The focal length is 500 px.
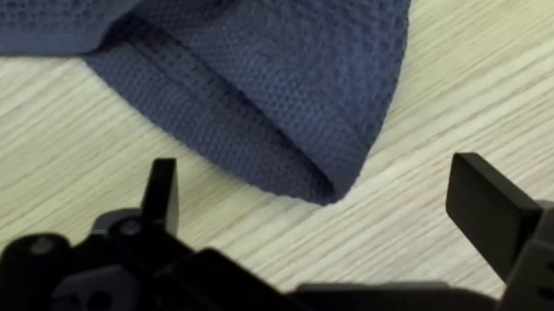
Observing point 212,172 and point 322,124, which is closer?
point 322,124

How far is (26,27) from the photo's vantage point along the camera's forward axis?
0.582 ft

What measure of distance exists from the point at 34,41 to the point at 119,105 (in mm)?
40

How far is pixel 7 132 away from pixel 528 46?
0.206 metres

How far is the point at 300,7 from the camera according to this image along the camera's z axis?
0.547ft

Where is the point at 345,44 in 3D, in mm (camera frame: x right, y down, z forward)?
(22, -36, 163)

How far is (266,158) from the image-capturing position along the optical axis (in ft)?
0.595

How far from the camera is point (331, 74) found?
16.5 centimetres

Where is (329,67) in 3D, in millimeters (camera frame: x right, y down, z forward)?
(17, -29, 165)

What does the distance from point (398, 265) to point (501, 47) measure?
95 millimetres

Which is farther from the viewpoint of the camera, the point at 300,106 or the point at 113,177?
the point at 113,177

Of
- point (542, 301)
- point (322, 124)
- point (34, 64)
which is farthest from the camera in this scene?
point (34, 64)

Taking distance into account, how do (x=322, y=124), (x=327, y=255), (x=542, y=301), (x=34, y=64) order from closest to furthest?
1. (x=542, y=301)
2. (x=322, y=124)
3. (x=34, y=64)
4. (x=327, y=255)

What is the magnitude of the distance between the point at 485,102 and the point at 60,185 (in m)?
0.169

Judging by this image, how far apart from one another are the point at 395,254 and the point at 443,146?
1.83 inches

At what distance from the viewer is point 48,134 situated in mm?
187

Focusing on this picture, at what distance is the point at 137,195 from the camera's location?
0.634 feet

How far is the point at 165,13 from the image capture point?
0.181 m

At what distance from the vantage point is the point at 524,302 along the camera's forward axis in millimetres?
87

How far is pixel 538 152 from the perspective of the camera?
21.2 cm

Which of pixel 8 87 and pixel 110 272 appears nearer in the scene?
pixel 110 272

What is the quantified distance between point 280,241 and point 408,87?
7.8 cm

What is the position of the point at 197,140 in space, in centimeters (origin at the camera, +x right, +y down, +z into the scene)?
(-3.0, -0.6, 18.8)
